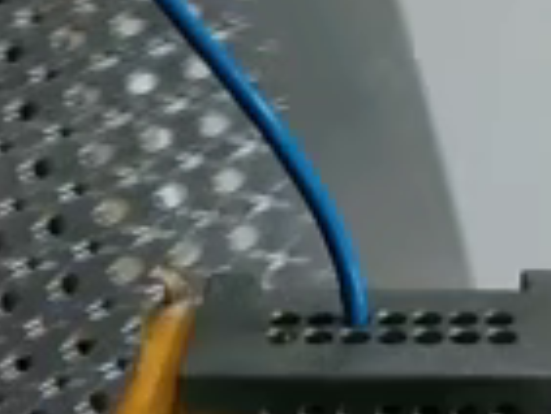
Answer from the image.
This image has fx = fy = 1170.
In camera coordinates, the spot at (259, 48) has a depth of 402 millimetres.
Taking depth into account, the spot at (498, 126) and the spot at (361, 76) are 51 millimetres apart.
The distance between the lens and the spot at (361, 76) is 402 millimetres.
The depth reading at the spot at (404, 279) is 398 millimetres.
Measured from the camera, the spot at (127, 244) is 395 millimetres away.
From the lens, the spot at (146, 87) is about 402 millimetres away.
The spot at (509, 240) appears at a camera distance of 404 millimetres.
